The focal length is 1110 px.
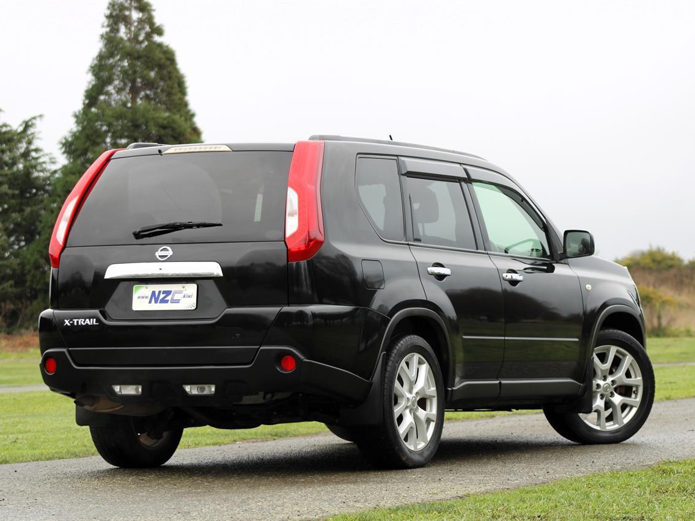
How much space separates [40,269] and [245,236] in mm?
50362

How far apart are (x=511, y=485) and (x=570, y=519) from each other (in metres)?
1.28

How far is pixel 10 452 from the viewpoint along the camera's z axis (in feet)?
29.3

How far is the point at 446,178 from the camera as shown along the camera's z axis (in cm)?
791

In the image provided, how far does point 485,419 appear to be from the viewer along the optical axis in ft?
40.2

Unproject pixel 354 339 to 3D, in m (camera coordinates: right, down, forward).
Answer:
(0.04, 0.47, 6.59)

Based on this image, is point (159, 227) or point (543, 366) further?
point (543, 366)

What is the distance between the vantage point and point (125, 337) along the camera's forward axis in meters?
6.54

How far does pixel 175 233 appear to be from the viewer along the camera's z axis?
21.8ft

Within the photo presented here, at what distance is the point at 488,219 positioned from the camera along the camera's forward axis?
8.19 meters

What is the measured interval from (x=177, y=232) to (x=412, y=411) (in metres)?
1.89

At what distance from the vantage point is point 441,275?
7378 mm

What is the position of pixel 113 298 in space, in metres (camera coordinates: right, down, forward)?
(-1.40, 0.23, 6.64)

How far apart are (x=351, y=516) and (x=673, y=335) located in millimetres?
36297

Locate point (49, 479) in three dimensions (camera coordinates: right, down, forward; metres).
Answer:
(-1.90, 1.40, 7.10)

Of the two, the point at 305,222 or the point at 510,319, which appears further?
the point at 510,319

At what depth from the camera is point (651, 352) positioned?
96.7 feet

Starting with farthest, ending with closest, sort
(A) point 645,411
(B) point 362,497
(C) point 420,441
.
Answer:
(A) point 645,411
(C) point 420,441
(B) point 362,497

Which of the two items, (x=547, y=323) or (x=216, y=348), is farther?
(x=547, y=323)

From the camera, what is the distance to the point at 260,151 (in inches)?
270

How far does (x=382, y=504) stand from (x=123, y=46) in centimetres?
5250

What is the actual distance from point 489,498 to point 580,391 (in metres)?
3.32

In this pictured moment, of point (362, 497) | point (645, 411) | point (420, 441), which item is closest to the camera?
point (362, 497)
